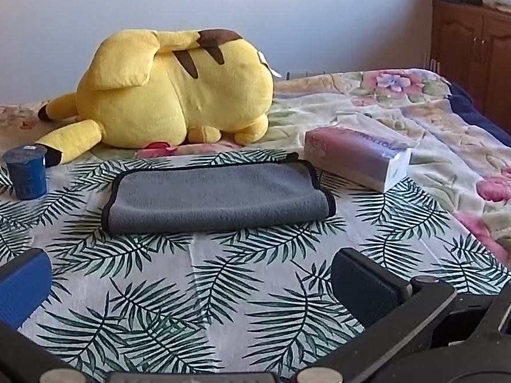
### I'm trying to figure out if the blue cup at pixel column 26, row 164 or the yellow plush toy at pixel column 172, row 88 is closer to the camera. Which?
The blue cup.

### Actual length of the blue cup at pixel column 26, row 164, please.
3.1 inches.

